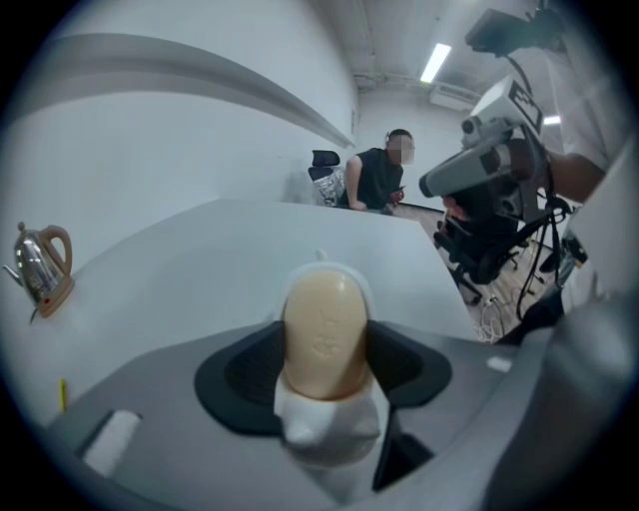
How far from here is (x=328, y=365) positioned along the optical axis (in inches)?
3.15

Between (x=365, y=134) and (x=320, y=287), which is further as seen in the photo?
(x=365, y=134)

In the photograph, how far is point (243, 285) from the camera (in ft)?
0.650

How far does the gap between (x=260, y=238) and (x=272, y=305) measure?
195 millimetres

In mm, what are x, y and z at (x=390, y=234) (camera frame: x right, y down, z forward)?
(179, -44, 367)

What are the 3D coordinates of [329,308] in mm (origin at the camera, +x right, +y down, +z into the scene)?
(5, 35, 87)

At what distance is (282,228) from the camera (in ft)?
1.226

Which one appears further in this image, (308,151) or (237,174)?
(308,151)

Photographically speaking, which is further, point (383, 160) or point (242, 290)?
point (383, 160)

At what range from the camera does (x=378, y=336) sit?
76 mm

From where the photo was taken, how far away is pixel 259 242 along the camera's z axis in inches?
12.12

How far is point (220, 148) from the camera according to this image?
62.9 cm

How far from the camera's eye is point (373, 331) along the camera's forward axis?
0.267 feet

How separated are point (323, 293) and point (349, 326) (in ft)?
0.085

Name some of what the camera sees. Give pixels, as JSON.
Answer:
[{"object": "white soap dish", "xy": [330, 431]}]

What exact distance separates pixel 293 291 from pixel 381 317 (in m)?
0.124

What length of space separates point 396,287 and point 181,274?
1.155 feet

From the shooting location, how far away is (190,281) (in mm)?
193
